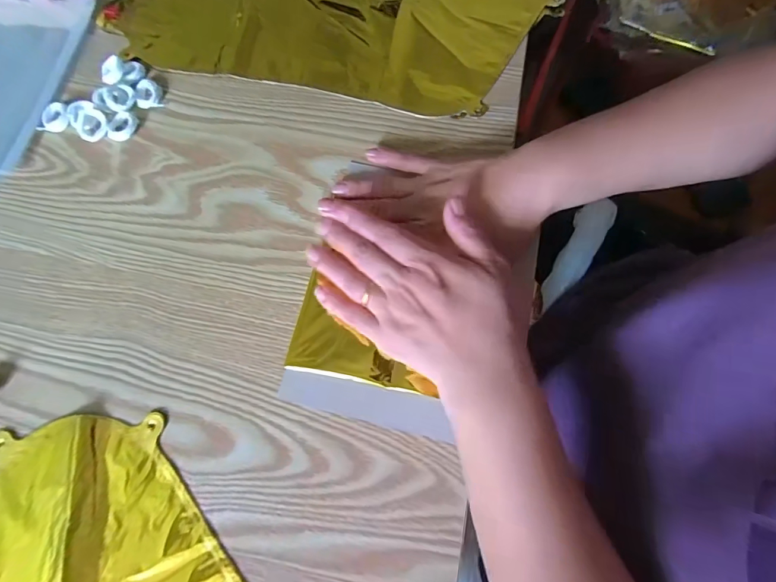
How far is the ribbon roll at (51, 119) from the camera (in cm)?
38.2
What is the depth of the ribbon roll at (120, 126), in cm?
37.9
